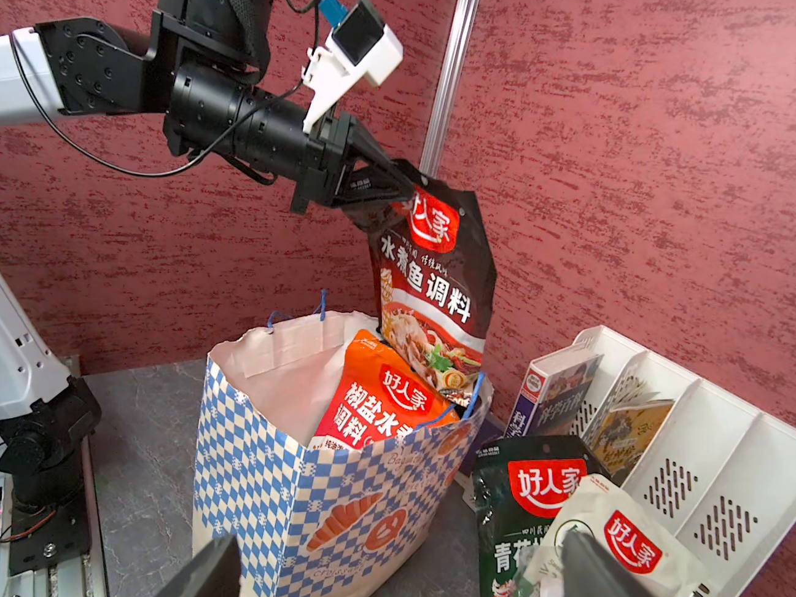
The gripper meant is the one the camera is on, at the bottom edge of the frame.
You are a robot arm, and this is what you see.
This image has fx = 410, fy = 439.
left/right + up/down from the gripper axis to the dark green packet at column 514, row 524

Right: 127 millimeters, then down: 294 millimeters.

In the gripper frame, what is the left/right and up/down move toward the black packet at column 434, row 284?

Right: 37 millimeters, then down: 65 millimeters.

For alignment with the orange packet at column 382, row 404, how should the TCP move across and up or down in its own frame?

Left: 20 millimeters, then down: 241 millimeters.

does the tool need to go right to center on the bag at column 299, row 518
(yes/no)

No.

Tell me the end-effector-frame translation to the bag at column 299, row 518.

Left: 77 millimeters, then down: 183 millimeters, then forward: 164 millimeters.

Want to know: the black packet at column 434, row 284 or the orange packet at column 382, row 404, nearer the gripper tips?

The black packet.

